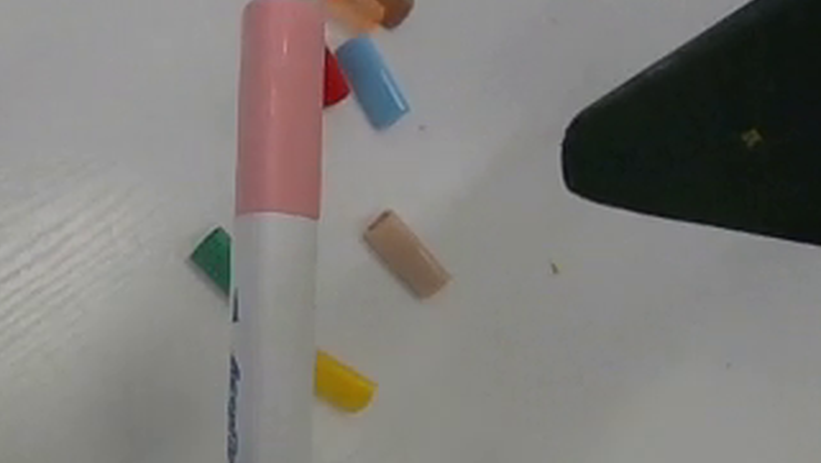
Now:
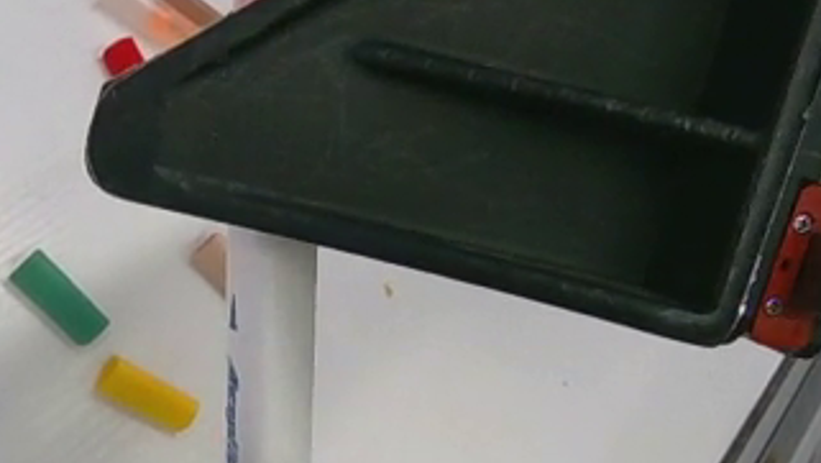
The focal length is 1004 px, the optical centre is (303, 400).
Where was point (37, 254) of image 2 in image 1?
[217, 231]
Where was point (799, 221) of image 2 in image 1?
moved
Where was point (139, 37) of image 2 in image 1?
[314, 8]
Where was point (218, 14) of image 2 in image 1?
out of view
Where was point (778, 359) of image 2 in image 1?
out of view
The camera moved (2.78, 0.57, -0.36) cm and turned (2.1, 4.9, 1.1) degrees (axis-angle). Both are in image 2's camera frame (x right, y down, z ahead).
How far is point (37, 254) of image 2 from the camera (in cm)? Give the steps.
Match in image 1: (217, 231)
Lens distortion: small
Corrected for the turn = (217, 231) rotated by (-2.1, -4.9, -1.1) degrees = (127, 269)
Shift in x = 127 − 37 = 90 px
Pixels from centre = 127 − 303 = -176 px
Depth = (focal length × move right − pixels from centre × move ahead) / shift = (1004 × 2.78 − (-176) × (-0.36)) / 90 = (2791.12 − 63.36) / 90 = 2727.76 / 90 = 30.3 cm
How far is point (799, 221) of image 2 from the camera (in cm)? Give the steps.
Match in image 1: it moved, so can't triangulate
Depth ≈ 12.1 cm
